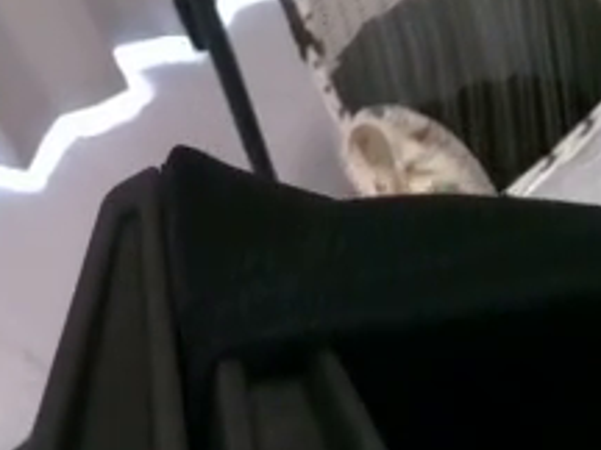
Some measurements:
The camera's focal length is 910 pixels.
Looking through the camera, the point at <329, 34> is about 1.064 metres away.
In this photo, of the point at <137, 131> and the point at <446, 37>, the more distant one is the point at <137, 131>.
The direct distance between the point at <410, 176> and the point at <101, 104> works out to 0.925 metres.
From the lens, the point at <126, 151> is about 1.503 metres away.
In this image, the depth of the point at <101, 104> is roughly 1.528 metres.
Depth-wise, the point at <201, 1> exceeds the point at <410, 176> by 0.174 metres.
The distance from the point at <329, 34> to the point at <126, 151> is 0.551 metres.
